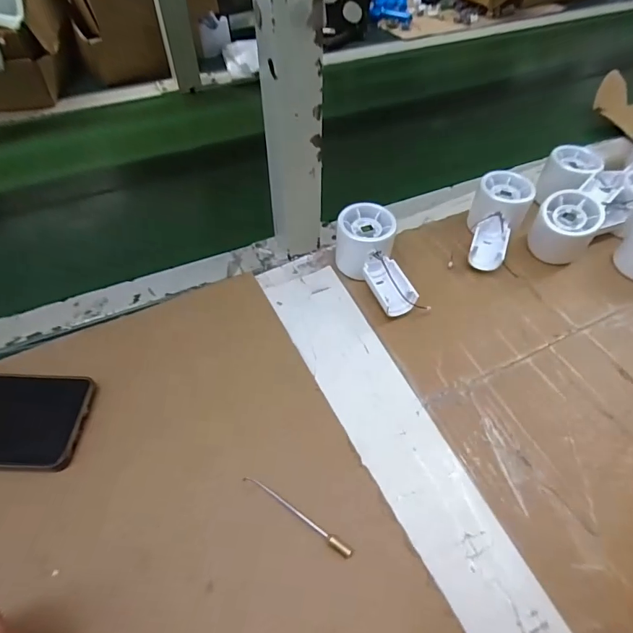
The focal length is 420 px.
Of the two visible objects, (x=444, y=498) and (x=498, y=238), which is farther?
(x=498, y=238)

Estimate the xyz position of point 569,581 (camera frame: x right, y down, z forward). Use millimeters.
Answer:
(171, 179, 283)

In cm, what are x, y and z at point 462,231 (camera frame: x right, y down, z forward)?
(17.0, -9.9, 48.6)

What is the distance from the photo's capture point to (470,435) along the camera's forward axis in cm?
34.3

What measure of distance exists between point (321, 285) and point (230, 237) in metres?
0.693

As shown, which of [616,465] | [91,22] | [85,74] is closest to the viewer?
[616,465]

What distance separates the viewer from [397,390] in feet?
1.201

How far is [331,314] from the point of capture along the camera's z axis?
0.417 metres

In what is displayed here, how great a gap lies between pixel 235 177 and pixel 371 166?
409 mm

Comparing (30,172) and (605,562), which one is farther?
(30,172)

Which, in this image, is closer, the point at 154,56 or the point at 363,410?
the point at 363,410

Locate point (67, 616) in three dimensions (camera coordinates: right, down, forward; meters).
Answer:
(-0.156, 0.188, 0.263)

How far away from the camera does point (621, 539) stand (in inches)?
11.68

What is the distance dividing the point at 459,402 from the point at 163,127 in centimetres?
95.2

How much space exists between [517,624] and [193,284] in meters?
0.390

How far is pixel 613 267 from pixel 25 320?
616 mm

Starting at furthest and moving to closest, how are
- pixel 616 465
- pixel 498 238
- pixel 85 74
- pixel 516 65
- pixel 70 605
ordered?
pixel 516 65 > pixel 85 74 > pixel 498 238 > pixel 616 465 > pixel 70 605

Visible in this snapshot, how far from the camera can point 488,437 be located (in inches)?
13.47

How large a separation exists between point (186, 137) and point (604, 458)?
105.2 centimetres

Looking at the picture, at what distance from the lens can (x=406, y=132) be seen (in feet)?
2.196

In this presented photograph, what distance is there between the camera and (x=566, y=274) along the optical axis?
458 millimetres

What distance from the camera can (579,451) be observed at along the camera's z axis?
1.101 ft

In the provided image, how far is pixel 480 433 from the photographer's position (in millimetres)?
344
